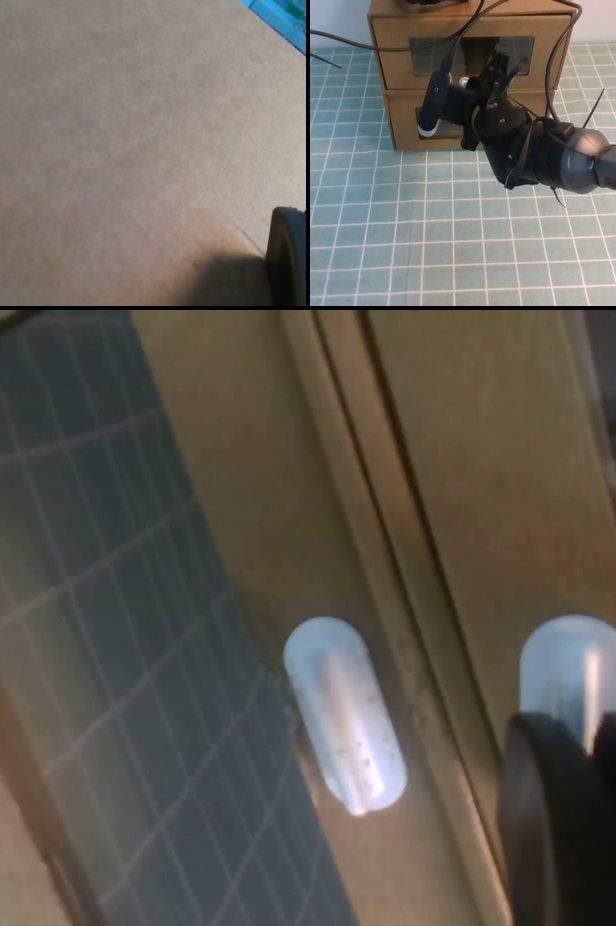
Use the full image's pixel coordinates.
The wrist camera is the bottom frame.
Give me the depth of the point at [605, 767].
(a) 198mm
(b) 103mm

b

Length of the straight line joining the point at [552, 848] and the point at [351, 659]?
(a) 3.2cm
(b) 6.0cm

b

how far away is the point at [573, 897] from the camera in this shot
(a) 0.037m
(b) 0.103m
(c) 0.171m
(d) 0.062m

d

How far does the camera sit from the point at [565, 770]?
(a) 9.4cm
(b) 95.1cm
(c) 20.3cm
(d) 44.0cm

a

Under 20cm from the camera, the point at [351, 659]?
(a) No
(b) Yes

b

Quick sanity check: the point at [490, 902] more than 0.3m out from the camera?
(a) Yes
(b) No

b

